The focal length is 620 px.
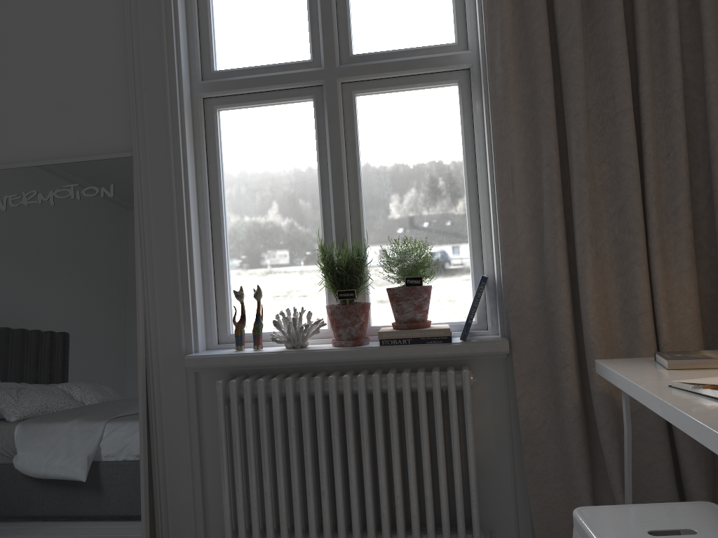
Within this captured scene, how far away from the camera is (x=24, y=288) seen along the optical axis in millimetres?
2237

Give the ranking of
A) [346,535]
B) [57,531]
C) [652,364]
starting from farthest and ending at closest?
1. [57,531]
2. [346,535]
3. [652,364]

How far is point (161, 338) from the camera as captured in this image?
2.19 m

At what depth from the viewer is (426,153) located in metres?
2.21

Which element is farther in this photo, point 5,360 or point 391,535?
point 5,360

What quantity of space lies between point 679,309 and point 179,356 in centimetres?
163

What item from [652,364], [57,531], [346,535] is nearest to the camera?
[652,364]

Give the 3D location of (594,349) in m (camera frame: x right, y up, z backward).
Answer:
(0.69, -0.24, -1.83)

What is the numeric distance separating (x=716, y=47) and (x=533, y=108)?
0.54 meters

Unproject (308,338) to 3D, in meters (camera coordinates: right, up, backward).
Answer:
(-0.17, -0.24, -2.11)

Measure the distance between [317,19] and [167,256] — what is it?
101 centimetres

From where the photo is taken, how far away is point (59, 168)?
88.9 inches

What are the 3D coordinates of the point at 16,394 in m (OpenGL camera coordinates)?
(-1.22, -0.45, -2.21)

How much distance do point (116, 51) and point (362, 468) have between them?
1.72 metres

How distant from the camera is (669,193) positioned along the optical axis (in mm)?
1871

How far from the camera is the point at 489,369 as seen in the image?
2057 millimetres

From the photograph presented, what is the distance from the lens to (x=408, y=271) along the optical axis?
209cm

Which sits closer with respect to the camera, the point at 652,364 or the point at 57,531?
the point at 652,364

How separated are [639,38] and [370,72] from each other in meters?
0.86

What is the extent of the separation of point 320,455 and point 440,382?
0.45 m

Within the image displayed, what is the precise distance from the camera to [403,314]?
6.71 ft

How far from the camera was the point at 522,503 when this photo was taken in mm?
2019
